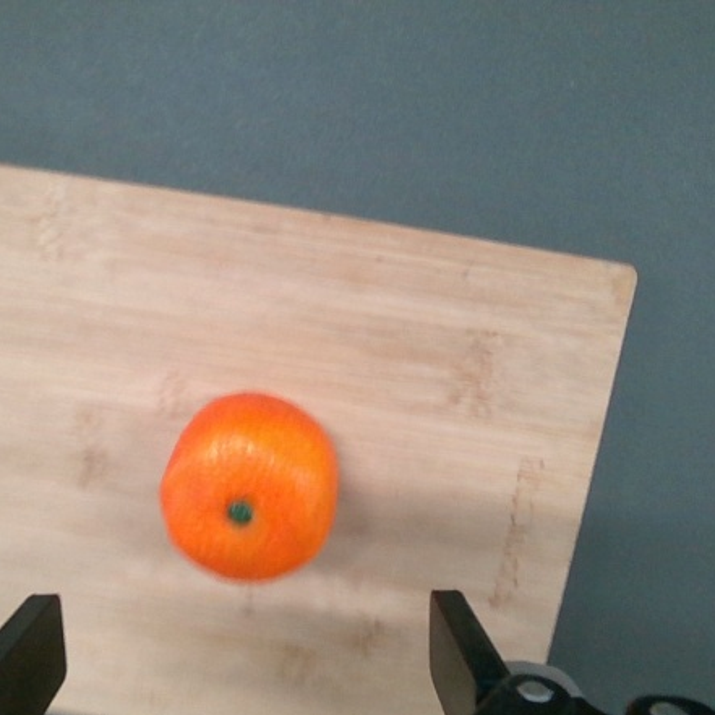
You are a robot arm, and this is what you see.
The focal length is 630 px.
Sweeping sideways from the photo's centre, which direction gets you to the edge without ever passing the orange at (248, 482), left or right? right
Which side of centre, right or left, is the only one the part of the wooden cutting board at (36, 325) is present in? left
